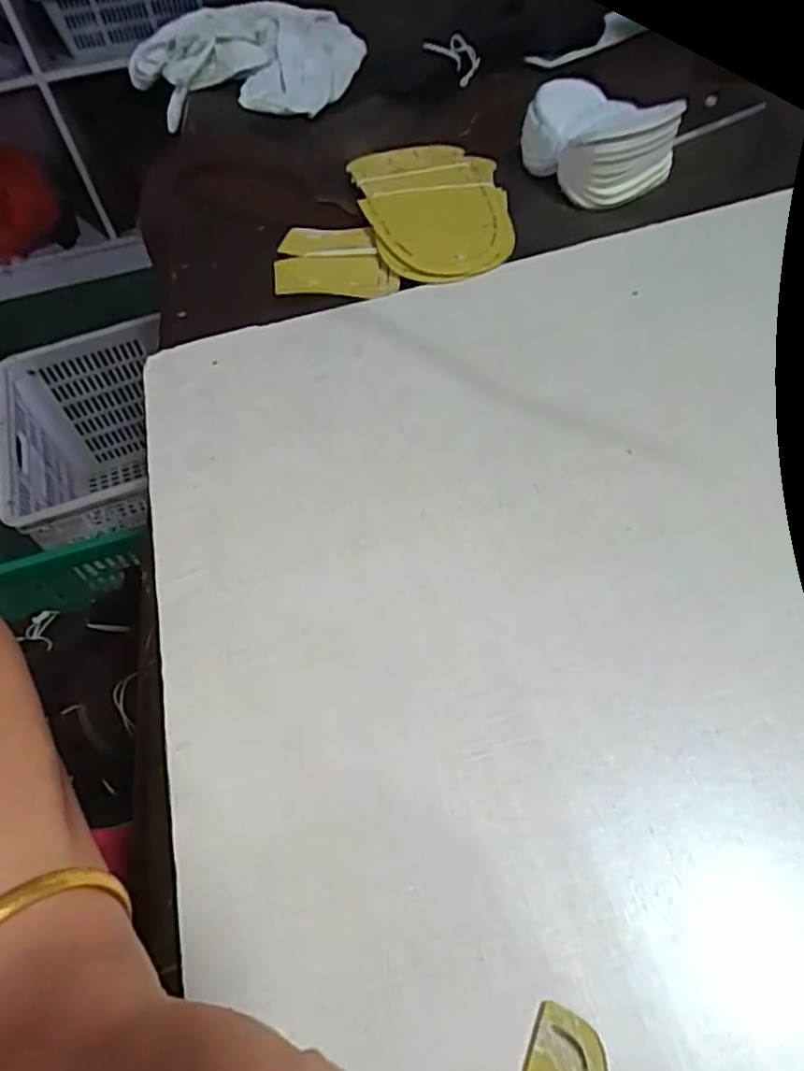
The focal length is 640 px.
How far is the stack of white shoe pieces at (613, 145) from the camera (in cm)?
47.3
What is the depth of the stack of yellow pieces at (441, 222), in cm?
46.7
